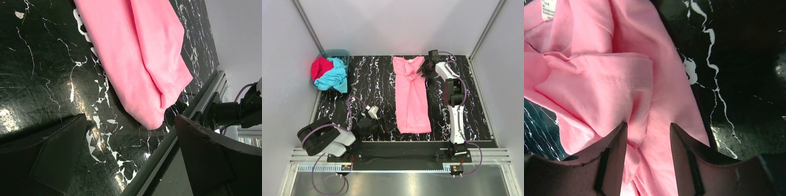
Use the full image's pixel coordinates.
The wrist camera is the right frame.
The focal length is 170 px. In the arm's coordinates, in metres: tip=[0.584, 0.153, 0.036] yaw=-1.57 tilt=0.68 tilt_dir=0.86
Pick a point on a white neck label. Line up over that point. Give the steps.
White neck label: at (548, 9)
Where the gripper would land: (655, 119)
Error right in the picture ≈ -0.119 m
Error up in the picture ≈ 0.096 m
Picture right, in the arm's axes = (cos(yaw), sin(yaw)) = (cos(-1.57), sin(-1.57)) = (0.001, -1.000)
Picture up, in the arm's axes = (-sin(yaw), cos(yaw)) = (1.000, 0.001)
Move = error right * picture right + error up * picture up = -0.119 * (0.001, -1.000) + 0.096 * (1.000, 0.001) = (0.096, 0.119) m
Target = tip + move = (0.584, 0.153) + (0.096, 0.119) = (0.680, 0.272) m
Distance to move = sqrt(0.096^2 + 0.119^2) = 0.153 m
Lined up already (within 0.02 m)? 0.153 >= 0.02, so no
